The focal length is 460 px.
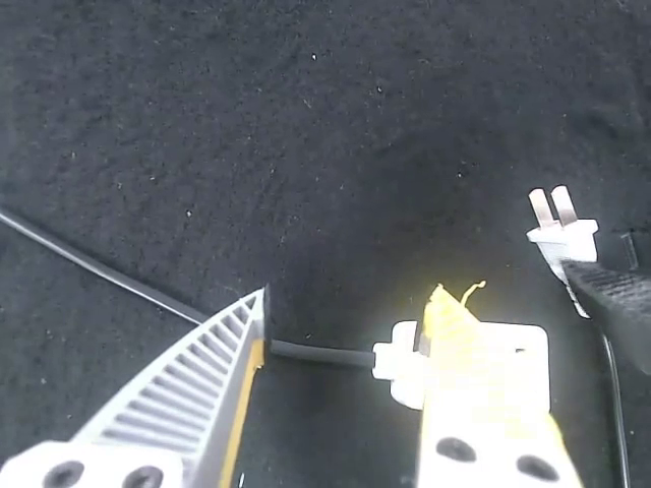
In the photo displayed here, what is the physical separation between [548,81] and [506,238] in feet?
0.255

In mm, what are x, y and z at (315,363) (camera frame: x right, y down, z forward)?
(1, 44, 161)

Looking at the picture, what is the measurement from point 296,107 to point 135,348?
0.343ft

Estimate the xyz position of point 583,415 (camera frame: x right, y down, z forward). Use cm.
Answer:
(10.1, 6.7, 17.4)

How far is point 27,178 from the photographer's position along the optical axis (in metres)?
0.155

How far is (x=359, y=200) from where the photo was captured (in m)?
0.177

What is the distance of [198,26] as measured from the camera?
18.0cm

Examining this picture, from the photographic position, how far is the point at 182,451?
0.242 feet

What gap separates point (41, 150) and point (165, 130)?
41 mm

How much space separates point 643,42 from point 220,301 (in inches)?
9.15

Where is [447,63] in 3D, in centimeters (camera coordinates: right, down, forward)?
(5.7, -7.4, 19.8)

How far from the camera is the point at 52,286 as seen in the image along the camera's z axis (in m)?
0.149

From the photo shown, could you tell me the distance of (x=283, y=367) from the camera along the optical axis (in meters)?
0.158

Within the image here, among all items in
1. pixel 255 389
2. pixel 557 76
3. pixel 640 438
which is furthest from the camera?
pixel 557 76

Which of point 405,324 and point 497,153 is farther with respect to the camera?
point 497,153

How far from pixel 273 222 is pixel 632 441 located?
6.29 inches

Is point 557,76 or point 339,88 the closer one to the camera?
point 339,88

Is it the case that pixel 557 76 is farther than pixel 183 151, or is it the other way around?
pixel 557 76

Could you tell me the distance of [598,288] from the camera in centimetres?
14.9

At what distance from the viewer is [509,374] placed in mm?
90

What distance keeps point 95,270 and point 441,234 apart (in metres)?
0.125

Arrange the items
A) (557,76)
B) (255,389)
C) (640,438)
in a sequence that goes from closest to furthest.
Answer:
1. (255,389)
2. (640,438)
3. (557,76)

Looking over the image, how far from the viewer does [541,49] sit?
0.687 feet
